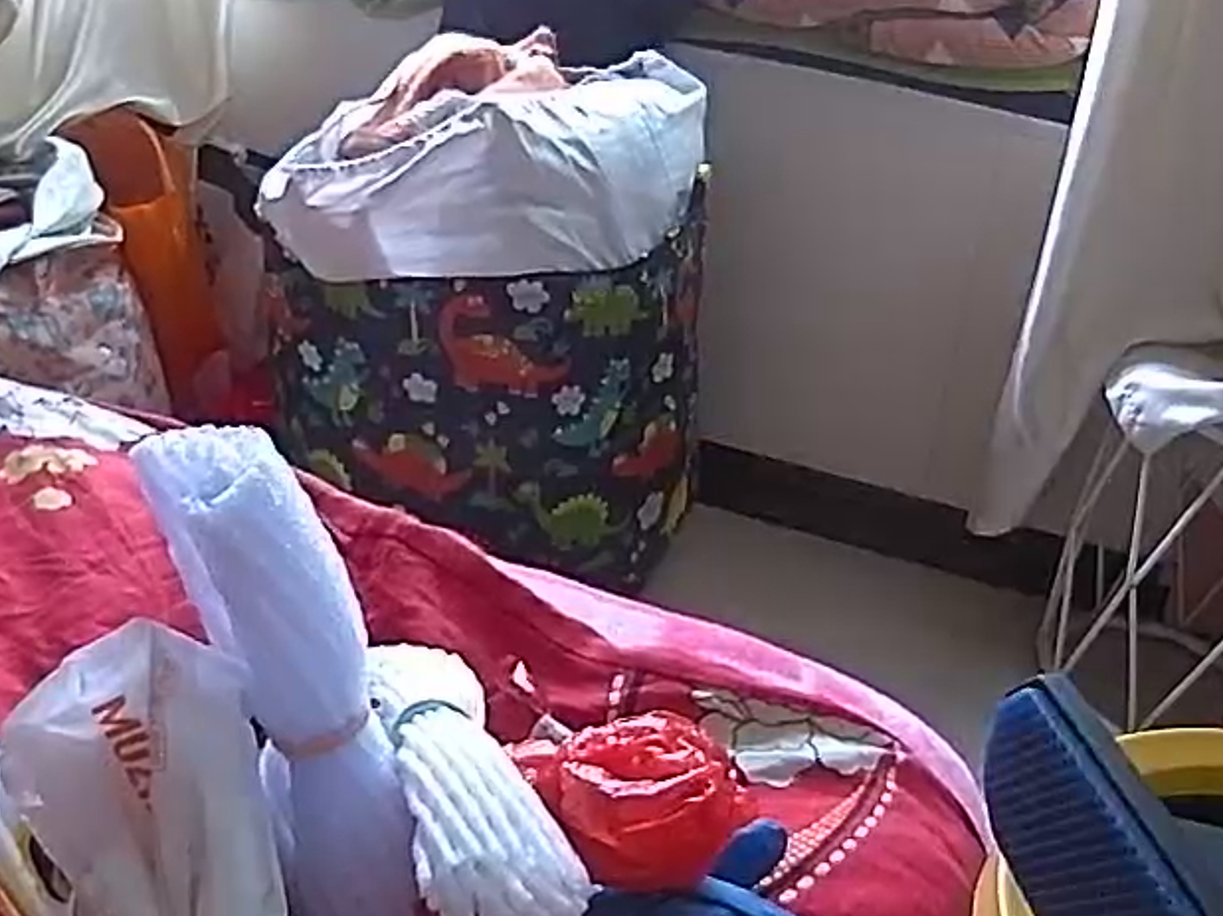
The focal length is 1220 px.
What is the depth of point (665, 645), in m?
0.504
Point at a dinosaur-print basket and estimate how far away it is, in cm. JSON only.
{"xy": [525, 416], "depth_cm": 133.6}
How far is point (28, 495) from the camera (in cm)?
52.4
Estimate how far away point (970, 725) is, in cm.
130.3
